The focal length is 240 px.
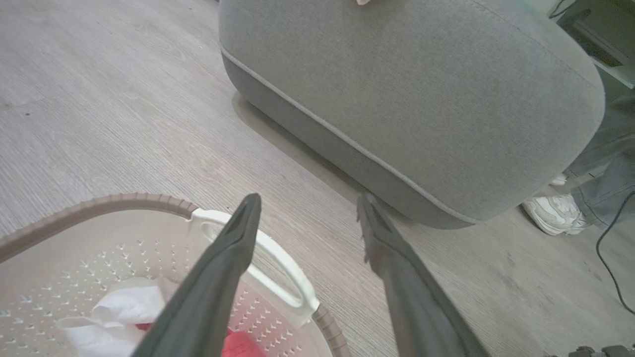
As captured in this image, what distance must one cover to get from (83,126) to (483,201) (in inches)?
24.33

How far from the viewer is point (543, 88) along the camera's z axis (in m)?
0.26

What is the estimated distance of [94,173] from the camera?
0.33m

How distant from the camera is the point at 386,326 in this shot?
0.34 metres

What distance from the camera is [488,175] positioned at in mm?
318

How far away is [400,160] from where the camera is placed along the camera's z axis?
0.37 meters

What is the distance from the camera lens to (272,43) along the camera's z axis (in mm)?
375

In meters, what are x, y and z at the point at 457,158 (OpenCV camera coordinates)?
(0.194, -0.016, 0.326)

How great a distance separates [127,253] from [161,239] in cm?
3.0

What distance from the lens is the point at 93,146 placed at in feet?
1.16

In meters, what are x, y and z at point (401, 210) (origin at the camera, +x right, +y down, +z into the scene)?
(0.158, 0.073, 0.440)

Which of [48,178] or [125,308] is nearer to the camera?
[125,308]

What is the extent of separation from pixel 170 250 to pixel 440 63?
0.35 metres

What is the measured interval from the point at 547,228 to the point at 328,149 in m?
0.71

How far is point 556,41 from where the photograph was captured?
24.9 centimetres

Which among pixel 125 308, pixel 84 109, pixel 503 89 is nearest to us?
pixel 125 308

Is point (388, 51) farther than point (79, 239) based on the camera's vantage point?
Yes

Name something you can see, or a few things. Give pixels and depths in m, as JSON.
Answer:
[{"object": "white handle", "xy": [280, 260], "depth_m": 0.169}]
